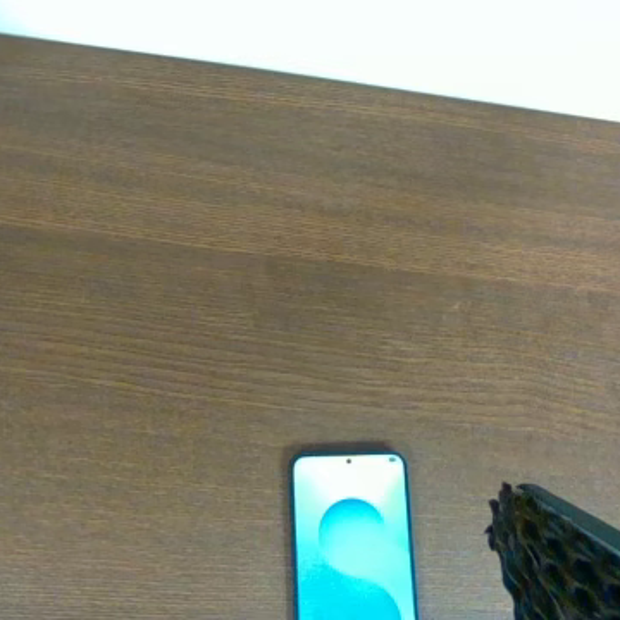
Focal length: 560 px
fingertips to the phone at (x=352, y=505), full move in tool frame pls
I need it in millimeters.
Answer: 66 right; 192 down; 190 forward
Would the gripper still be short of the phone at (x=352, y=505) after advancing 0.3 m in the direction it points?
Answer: no
